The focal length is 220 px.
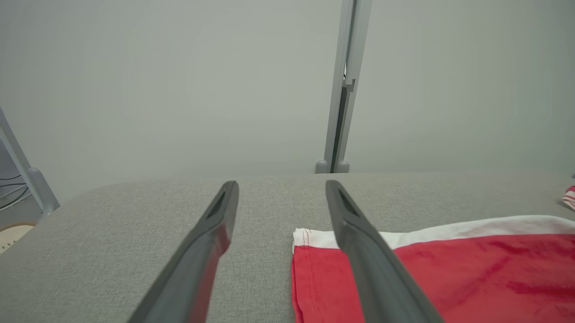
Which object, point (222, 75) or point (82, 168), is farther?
point (82, 168)

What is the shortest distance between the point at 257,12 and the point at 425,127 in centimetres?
61.9

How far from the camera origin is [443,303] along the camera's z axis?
18.5cm

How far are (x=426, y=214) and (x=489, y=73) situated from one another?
64.1 centimetres

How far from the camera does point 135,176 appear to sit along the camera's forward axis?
2.451ft

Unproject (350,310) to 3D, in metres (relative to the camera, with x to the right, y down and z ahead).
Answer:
(0.054, 0.121, 0.188)

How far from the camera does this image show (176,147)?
0.713m

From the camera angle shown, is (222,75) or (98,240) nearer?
(98,240)

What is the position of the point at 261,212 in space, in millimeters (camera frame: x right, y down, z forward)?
(-39, 61, 318)

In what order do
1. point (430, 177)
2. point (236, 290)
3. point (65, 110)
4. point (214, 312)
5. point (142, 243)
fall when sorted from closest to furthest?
point (214, 312)
point (236, 290)
point (142, 243)
point (430, 177)
point (65, 110)

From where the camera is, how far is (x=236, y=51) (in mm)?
594

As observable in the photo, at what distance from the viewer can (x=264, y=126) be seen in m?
0.702

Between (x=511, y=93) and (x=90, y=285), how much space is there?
3.596ft

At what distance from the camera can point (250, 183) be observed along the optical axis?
0.405 m

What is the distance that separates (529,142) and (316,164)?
79.2cm

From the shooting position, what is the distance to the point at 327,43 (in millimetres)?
602

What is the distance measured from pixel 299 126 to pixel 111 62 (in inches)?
21.77

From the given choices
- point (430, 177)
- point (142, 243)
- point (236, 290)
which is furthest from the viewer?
point (430, 177)

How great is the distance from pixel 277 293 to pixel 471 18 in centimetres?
82.3

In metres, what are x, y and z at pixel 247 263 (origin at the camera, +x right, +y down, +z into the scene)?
(-0.045, 0.102, 0.240)

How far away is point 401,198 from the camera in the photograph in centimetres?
35.3

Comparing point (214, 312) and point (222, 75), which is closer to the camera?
point (214, 312)

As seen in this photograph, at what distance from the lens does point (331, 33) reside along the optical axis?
1.936ft
